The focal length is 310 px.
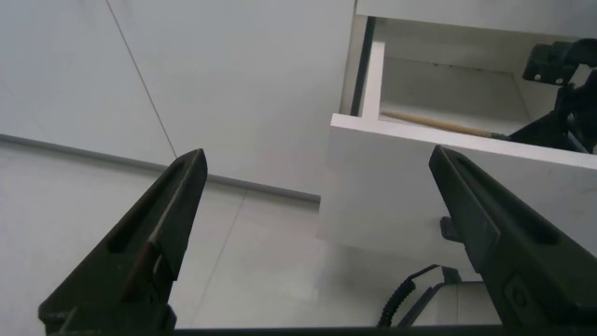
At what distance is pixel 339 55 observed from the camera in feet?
1.507

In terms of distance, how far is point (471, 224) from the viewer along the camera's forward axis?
9.9 cm

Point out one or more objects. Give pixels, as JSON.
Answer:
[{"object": "chopstick", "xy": [438, 123]}]

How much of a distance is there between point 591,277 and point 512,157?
0.208 m

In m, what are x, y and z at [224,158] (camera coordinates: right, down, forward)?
(-0.164, -0.023, 0.703)

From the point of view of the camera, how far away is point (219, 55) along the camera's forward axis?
1.653 feet

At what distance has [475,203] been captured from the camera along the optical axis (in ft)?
0.318

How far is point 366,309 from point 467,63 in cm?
57.1

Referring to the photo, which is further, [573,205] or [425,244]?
[425,244]

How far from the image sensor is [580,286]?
6.6 centimetres

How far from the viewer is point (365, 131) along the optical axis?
0.261 m

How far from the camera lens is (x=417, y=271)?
0.723 metres

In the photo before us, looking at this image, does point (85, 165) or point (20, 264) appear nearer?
point (20, 264)

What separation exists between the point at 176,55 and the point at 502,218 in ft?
1.802

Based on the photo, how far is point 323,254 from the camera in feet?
2.514

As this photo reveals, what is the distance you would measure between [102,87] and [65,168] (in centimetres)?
46.3

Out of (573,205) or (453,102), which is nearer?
(573,205)

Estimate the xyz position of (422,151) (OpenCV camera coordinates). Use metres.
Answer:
(0.109, -0.014, 0.263)
